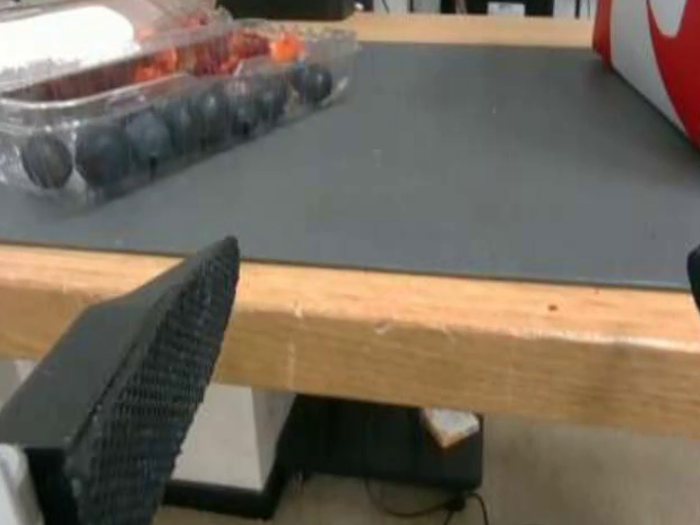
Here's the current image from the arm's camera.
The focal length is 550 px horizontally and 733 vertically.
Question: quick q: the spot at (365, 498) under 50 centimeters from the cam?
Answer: No

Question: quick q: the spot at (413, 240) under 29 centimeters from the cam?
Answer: Yes

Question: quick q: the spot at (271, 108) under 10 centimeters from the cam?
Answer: No

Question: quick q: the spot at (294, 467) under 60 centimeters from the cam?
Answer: No

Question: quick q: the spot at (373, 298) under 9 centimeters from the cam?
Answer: No

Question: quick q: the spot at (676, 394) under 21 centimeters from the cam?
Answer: Yes

